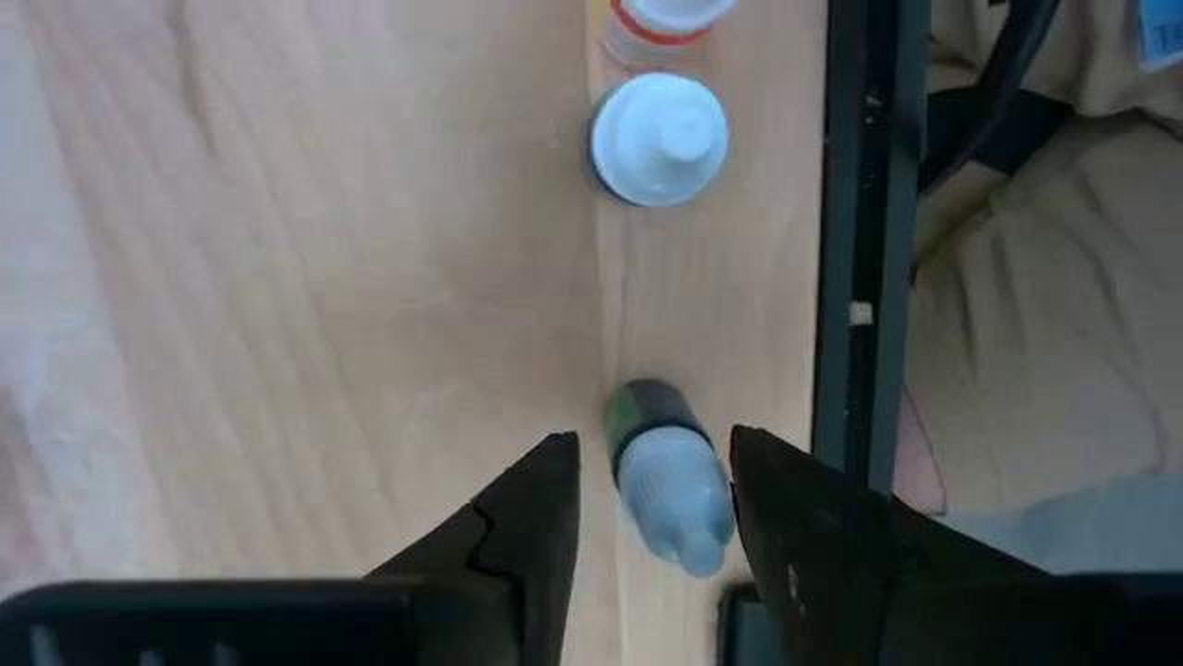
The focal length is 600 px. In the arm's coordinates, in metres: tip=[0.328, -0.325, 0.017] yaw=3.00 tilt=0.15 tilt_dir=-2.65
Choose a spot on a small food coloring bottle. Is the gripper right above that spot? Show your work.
Small food coloring bottle: at (660, 485)
Where the gripper would land: (651, 444)
Offset right in the image ≈ -0.002 m
Offset up in the image ≈ 0.000 m
Image right, in the arm's axes = (cos(yaw), sin(yaw)) = (cos(3.00), sin(3.00)) = (-0.990, 0.141)
Image up, in the arm's axes = (-sin(yaw), cos(yaw)) = (-0.141, -0.990)
Move = offset right · image right + offset up · image up = -0.002 · (-0.990, 0.141) + 0.000 · (-0.141, -0.990) = (0.002, 0.000) m
New position = tip + move = (0.328, -0.325) + (0.002, 0.000) = (0.330, -0.325) m
Distance to move = √(0.002² + 0.000²) = 0.002 m
Lined up (within 0.02 m)? 0.002 < 0.02, so yes
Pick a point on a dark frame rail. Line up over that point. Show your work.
Dark frame rail: at (869, 241)
Where the gripper would land: (651, 444)
Offset right in the image ≈ 0.046 m
Offset up in the image ≈ 0.035 m
Image right, in the arm's axes = (cos(yaw), sin(yaw)) = (cos(3.00), sin(3.00)) = (-0.990, 0.141)
Image up, in the arm's axes = (-sin(yaw), cos(yaw)) = (-0.141, -0.990)
Move = offset right · image right + offset up · image up = 0.046 · (-0.990, 0.141) + 0.035 · (-0.141, -0.990) = (-0.050, -0.028) m
New position = tip + move = (0.328, -0.325) + (-0.050, -0.028) = (0.278, -0.353) m
Distance to move = √((-0.050)² + (-0.028)²) = 0.057 m
Lined up before the move (within 0.02 m)? 0.057 ≥ 0.02, so no
